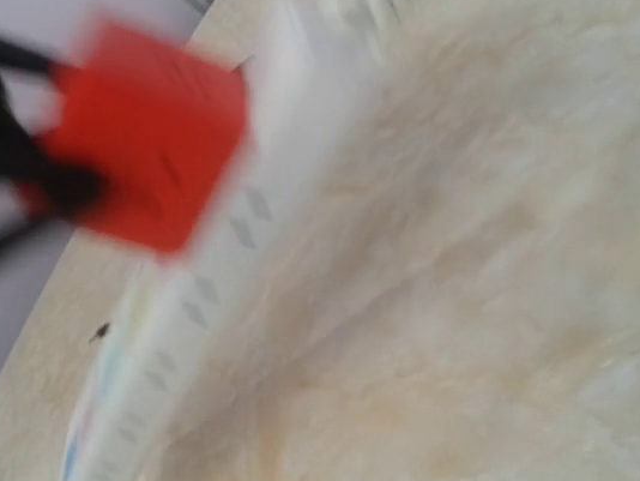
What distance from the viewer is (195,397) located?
1.286ft

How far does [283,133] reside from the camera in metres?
0.189

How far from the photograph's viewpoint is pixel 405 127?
14.97 inches

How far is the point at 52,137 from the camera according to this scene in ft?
0.548

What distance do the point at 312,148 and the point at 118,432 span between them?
159mm

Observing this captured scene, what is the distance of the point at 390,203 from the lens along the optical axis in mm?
354

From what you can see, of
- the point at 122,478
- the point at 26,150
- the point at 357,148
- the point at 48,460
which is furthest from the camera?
the point at 48,460

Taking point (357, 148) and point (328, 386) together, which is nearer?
point (328, 386)

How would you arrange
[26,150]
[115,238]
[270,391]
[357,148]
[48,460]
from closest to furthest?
1. [26,150]
2. [115,238]
3. [270,391]
4. [357,148]
5. [48,460]

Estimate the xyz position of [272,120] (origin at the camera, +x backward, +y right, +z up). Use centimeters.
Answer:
(-18.7, -1.5, 3.7)

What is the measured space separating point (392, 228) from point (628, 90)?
14.4 centimetres

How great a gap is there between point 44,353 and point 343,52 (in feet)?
1.862

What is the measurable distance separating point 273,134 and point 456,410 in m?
0.144

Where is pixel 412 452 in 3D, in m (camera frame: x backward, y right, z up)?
(-0.258, 0.041, -0.093)

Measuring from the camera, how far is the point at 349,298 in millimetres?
337

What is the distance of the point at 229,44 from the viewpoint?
2.321 feet

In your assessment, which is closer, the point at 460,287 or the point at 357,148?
the point at 460,287

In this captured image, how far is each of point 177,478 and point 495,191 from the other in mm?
255

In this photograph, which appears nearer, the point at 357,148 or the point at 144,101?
the point at 144,101

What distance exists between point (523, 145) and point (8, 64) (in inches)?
9.50

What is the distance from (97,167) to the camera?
0.175 m

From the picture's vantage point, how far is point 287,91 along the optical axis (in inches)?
7.30

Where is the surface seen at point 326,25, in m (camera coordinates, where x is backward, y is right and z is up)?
(-0.197, 0.002, 0.071)
